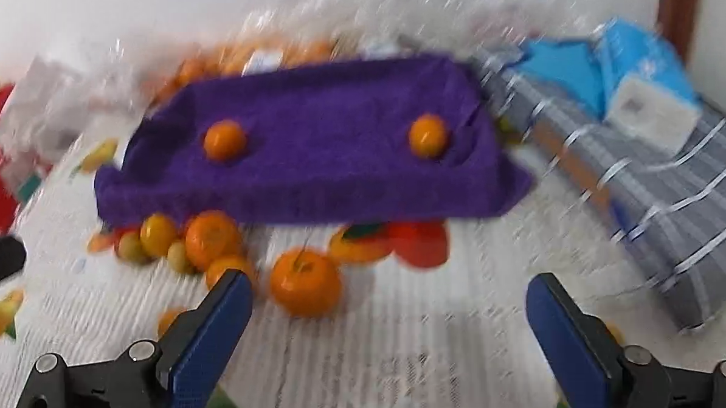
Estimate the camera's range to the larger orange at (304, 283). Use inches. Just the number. 7.8
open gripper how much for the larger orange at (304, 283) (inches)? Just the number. 1.7
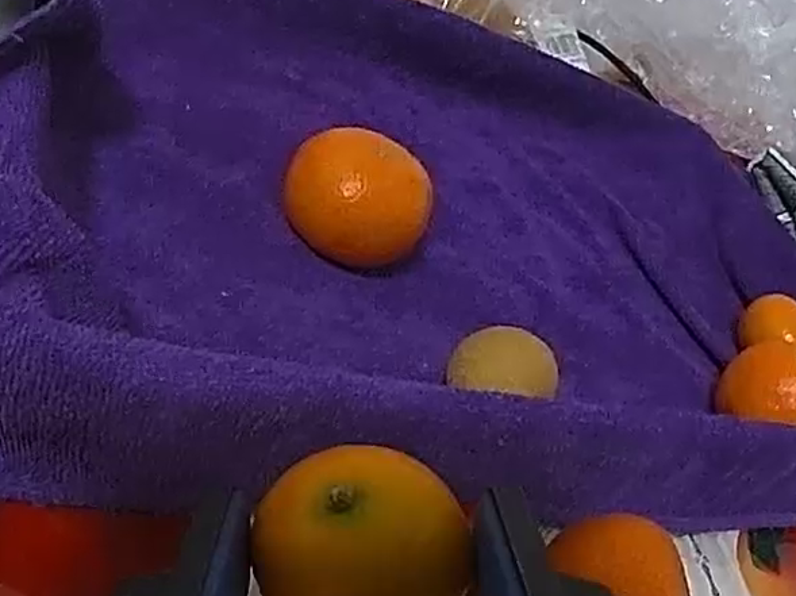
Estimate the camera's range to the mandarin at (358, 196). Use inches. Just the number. 8.5
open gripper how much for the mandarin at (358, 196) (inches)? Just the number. 1.6
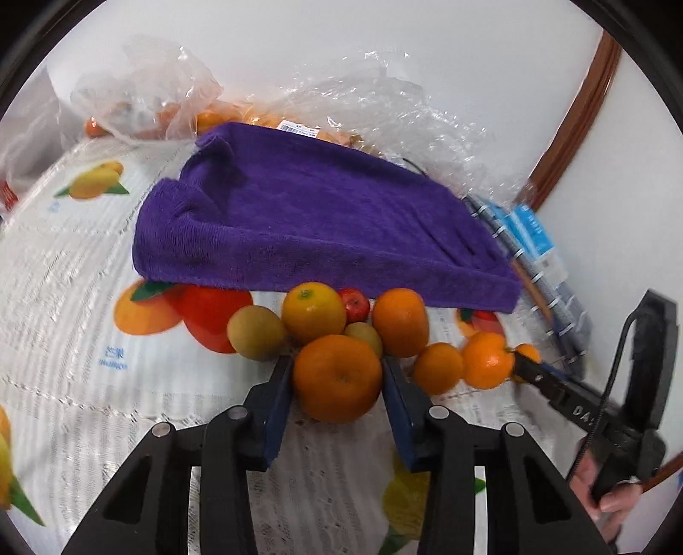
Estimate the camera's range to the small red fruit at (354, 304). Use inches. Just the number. 5.9
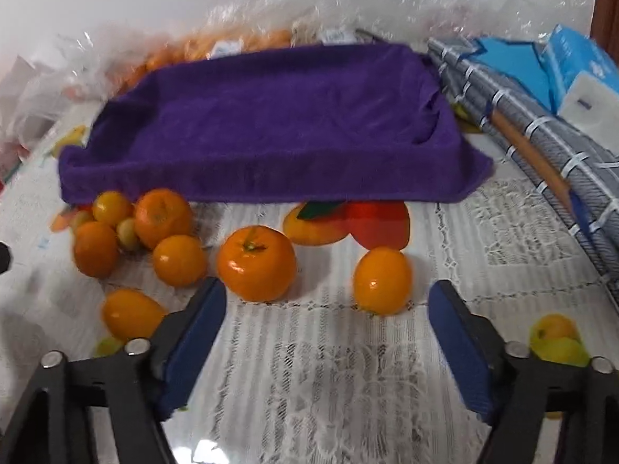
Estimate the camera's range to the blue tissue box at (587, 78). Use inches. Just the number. 7.7
